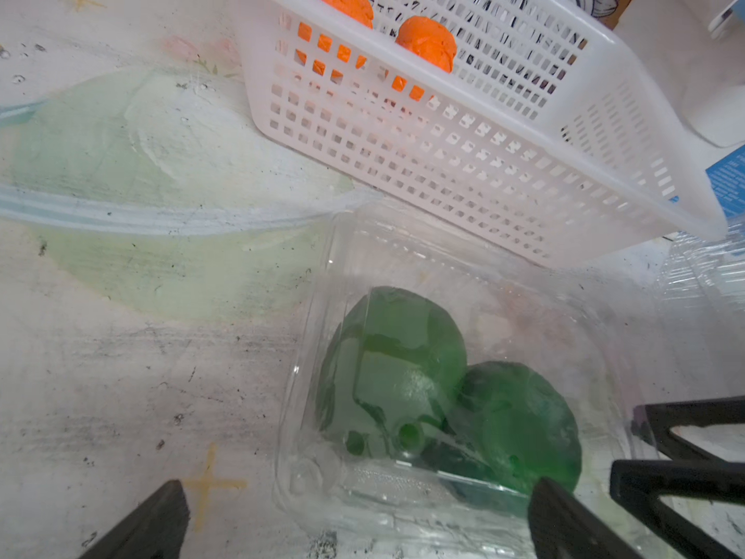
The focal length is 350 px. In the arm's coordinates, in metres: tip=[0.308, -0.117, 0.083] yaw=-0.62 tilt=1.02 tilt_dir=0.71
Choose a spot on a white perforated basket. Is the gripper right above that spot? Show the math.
White perforated basket: pixel (532, 146)
Going straight down, the gripper lands at: (302, 506)
Gap right in the image: about 0.097 m
Gap up in the image: about 0.162 m
Image right, in the arm's axes = (cos(yaw), sin(yaw)) = (cos(-0.62), sin(-0.62)) = (0.814, -0.581)
Image up, in the arm's axes = (-sin(yaw), cos(yaw)) = (0.581, 0.814)
Move = gap right * image right + gap up * image up = 0.097 * (0.814, -0.581) + 0.162 * (0.581, 0.814) = (0.173, 0.076) m
Goal = tip + move = (0.308, -0.117) + (0.173, 0.076) = (0.481, -0.041) m
Distance to move = sqrt(0.173^2 + 0.076^2) = 0.189 m
Lined up (within 0.02 m)? 0.189 >= 0.02, so no
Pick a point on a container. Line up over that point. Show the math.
Container: pixel (521, 314)
Going straight down, the gripper lands at: (302, 506)
Gap right in the image: about 0.157 m
Gap up in the image: about 0.119 m
Image right, in the arm's axes = (cos(yaw), sin(yaw)) = (cos(-0.62), sin(-0.62)) = (0.814, -0.581)
Image up, in the arm's axes = (-sin(yaw), cos(yaw)) = (0.581, 0.814)
Move = gap right * image right + gap up * image up = 0.157 * (0.814, -0.581) + 0.119 * (0.581, 0.814) = (0.197, 0.006) m
Goal = tip + move = (0.308, -0.117) + (0.197, 0.006) = (0.505, -0.111) m
Distance to move = sqrt(0.197^2 + 0.006^2) = 0.197 m
Already lined up (within 0.02 m)? 0.197 >= 0.02, so no
